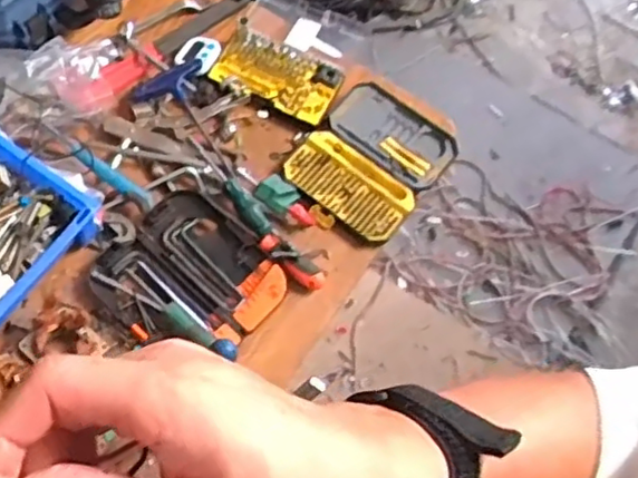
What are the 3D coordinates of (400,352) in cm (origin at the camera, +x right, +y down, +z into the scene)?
(18.8, 27.0, 172.9)

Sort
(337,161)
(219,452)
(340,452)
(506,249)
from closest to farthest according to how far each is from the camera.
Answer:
(219,452) < (340,452) < (337,161) < (506,249)

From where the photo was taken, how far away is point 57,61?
100.1cm

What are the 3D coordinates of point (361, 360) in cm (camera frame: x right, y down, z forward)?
(9.5, 28.7, 170.6)

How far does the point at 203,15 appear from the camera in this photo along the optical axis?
1152mm

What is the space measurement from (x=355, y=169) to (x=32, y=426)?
35.59 inches

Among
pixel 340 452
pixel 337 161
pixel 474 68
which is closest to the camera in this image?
pixel 340 452

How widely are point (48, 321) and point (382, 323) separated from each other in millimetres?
1069

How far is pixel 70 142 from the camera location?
959mm

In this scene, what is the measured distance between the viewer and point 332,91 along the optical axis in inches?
44.09

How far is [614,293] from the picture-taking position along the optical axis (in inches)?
79.65

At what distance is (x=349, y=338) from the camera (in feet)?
5.702

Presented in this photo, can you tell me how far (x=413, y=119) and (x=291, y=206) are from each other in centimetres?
26.6

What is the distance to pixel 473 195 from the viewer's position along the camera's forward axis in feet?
7.024

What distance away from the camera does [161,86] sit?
102.4 cm

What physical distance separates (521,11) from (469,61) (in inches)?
12.74

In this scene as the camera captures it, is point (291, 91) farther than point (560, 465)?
Yes

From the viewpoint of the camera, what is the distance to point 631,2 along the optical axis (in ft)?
8.640

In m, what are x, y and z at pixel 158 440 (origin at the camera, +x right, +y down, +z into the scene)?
(-0.047, 0.059, 0.201)

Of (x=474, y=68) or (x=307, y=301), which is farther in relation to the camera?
(x=474, y=68)

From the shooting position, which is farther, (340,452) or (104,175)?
(104,175)

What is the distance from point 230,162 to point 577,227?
1476 mm

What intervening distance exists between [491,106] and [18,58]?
1.622 meters
